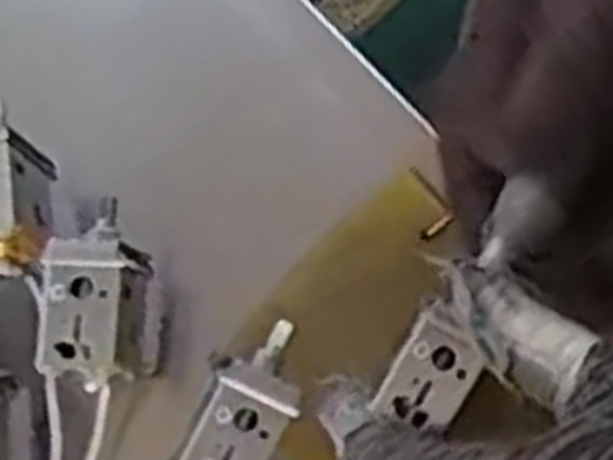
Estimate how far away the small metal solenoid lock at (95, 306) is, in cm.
36.6
